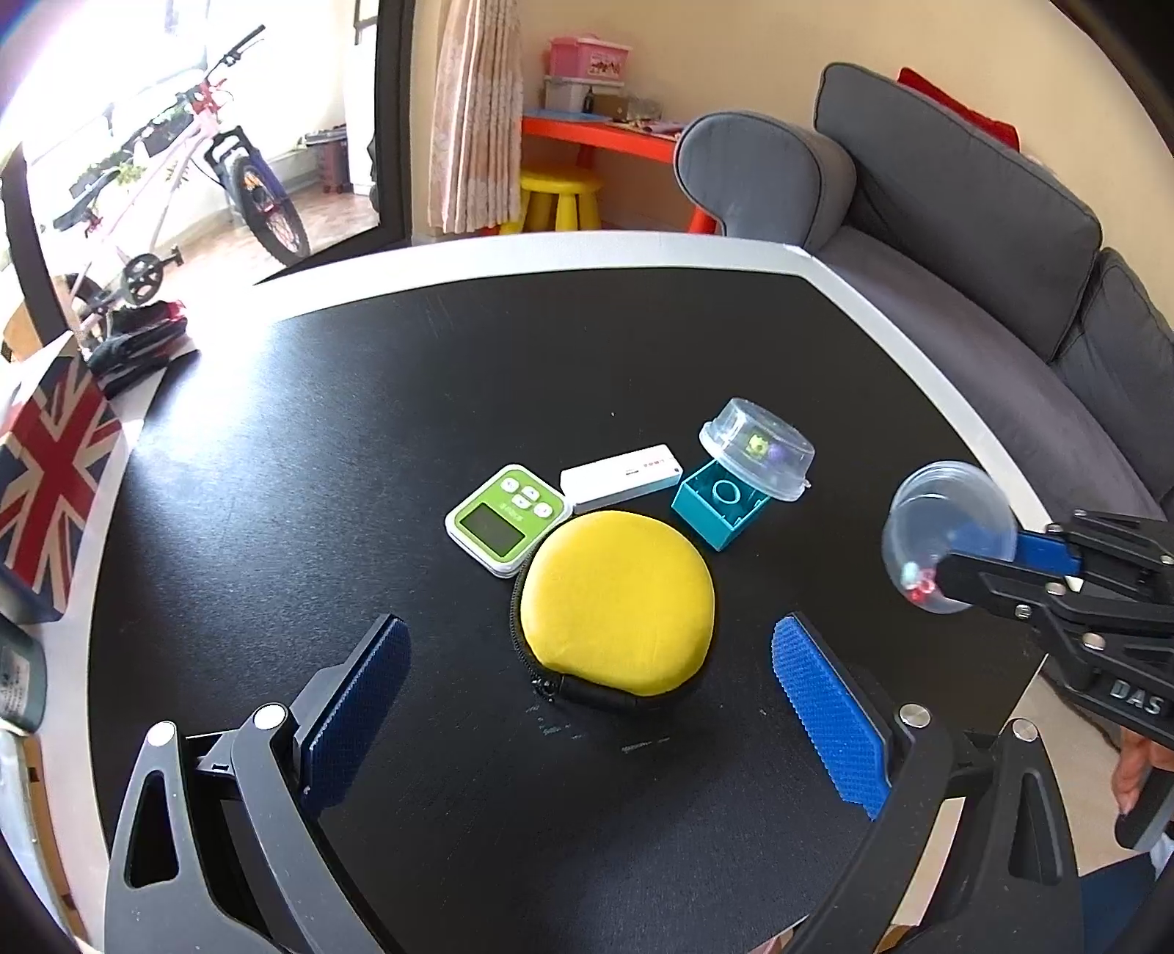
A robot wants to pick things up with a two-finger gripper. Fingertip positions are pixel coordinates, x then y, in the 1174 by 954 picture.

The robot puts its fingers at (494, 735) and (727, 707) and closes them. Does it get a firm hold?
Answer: No

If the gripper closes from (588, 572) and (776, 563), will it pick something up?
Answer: No

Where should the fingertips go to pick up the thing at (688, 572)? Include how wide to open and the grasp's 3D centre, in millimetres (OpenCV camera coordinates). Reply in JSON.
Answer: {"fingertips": [[507, 575], [718, 666]], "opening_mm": 90, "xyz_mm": [7, 48, 168]}

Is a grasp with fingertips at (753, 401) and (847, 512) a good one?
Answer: No

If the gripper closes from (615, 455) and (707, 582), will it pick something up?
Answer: No

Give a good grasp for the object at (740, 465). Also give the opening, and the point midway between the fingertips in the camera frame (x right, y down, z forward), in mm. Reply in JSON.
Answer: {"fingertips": [[691, 420], [786, 531]], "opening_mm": 76, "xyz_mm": [71, -12, 213]}

